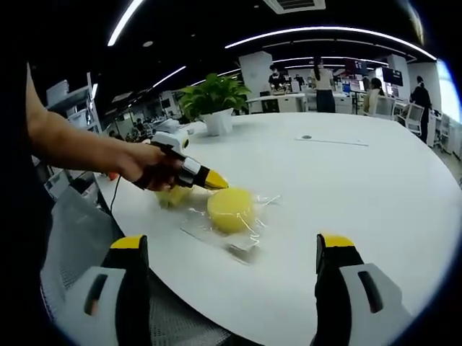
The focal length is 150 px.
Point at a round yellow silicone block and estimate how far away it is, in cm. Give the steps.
Pixel: (229, 207)
Edge pixels: (209, 215), (254, 206)
Apparent span = sqrt((254 - 209)^2 + (215 - 206)^2) = 46 px
True span: about 7.4 cm
Distance = focal length * true span / apparent span = 150 * 7.4 / 46 = 24.1 cm
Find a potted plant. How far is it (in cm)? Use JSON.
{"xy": [211, 101], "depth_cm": 68.1}
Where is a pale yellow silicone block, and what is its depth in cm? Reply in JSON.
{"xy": [172, 198], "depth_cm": 32.3}
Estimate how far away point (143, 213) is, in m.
0.328
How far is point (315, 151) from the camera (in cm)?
42.1
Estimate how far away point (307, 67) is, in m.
4.502
